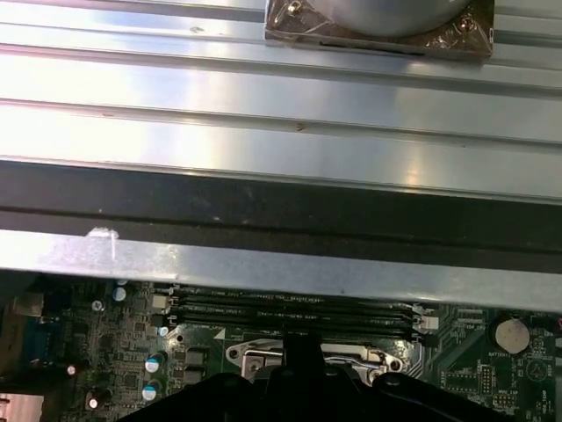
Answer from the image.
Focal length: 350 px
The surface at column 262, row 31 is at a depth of 24.7 centimetres.
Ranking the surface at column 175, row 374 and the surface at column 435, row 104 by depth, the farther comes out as the surface at column 435, row 104.
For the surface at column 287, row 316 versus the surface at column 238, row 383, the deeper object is the surface at column 287, row 316.
